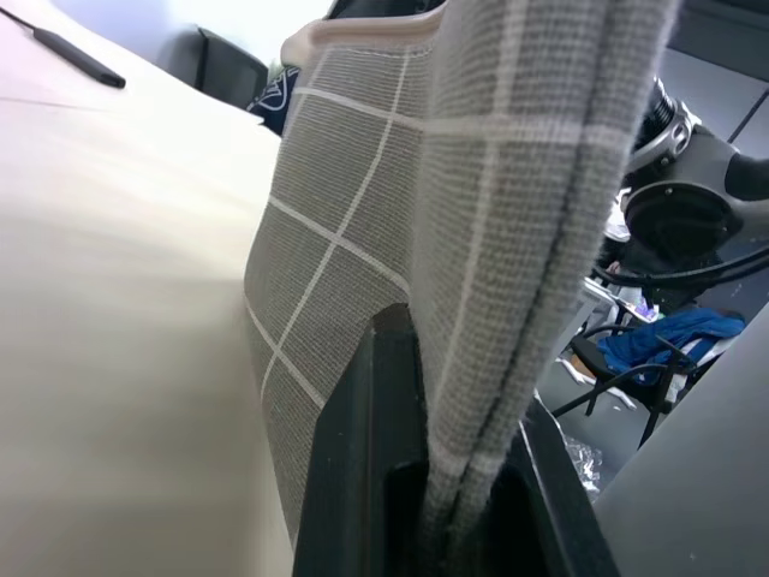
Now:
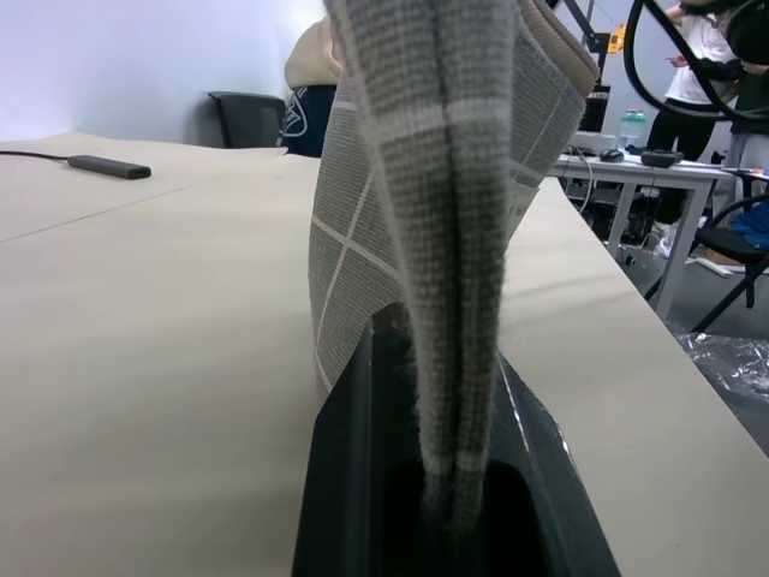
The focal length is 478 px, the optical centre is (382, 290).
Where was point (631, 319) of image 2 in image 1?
hidden
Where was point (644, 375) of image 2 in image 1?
hidden
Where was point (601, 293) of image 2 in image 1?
hidden
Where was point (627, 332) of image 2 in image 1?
hidden
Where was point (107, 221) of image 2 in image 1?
[74, 118]
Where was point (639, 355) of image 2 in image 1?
hidden
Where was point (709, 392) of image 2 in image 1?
hidden
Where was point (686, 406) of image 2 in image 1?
hidden
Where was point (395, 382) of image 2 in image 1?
on the gripper
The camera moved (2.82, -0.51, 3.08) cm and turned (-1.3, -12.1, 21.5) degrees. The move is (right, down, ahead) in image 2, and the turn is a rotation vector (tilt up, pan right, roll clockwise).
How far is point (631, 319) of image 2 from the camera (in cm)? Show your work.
In image 1: hidden, so can't triangulate
Estimated depth ~ 28.9 cm
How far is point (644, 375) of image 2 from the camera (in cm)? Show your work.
In image 1: hidden, so can't triangulate
Estimated depth ~ 23.0 cm
